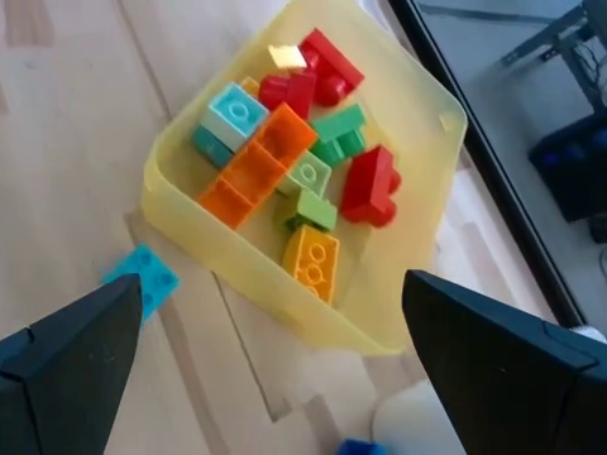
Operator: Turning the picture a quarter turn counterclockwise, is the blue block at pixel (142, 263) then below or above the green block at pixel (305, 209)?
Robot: Below.
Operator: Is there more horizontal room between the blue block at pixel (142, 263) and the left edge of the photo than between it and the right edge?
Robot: No.
